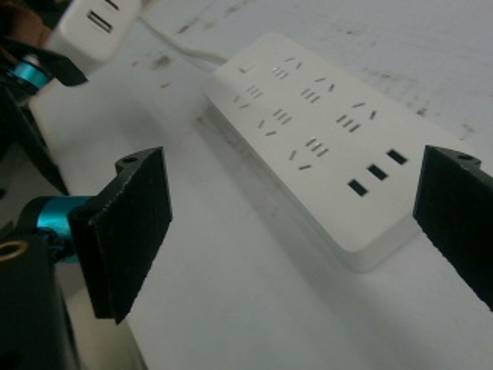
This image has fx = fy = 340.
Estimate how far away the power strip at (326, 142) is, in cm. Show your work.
Actual size ~ 8.5 cm
Edges: (281, 181), (382, 95)
Size in pixels = sqrt((382 - 281)**2 + (181 - 95)**2) = 133 px
Distance from the camera = focal length * actual size / size in pixels = 340 * 8.5 / 133 = 21.7 cm
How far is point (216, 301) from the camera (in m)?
0.211
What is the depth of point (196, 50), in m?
0.389
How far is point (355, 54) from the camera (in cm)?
29.2
